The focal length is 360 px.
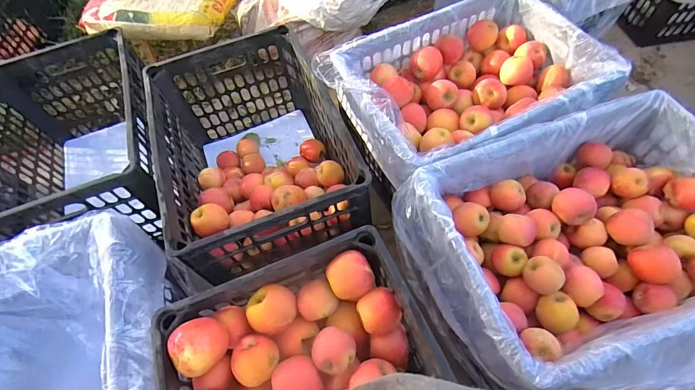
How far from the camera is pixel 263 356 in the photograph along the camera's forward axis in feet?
1.625

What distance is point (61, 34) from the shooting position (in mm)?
1347

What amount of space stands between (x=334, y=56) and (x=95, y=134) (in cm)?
81.6

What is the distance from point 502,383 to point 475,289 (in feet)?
0.493

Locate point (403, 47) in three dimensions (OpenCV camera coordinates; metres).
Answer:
(0.132, -0.348, 0.840)

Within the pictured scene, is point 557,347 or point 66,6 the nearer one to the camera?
point 557,347

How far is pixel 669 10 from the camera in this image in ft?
3.523

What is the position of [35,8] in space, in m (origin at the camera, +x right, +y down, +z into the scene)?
(-1.090, -0.652, 1.253)

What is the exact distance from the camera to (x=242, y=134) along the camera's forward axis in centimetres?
102.5

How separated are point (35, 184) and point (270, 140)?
0.590 metres

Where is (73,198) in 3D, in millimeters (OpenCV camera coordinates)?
(-501, 6, 654)

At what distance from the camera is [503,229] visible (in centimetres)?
58.5

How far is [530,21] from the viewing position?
851 mm

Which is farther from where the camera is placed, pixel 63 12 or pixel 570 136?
pixel 63 12

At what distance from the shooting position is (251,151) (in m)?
0.936

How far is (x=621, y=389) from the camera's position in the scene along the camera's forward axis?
44.6 cm

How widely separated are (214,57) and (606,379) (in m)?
0.920

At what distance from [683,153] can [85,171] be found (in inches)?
54.77

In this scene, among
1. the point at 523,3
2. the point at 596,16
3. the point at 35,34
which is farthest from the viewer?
the point at 35,34

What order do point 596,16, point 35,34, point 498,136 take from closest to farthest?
point 498,136, point 596,16, point 35,34

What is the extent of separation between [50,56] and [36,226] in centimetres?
57.9

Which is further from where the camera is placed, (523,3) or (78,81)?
(78,81)

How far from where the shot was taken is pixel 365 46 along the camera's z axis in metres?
0.790
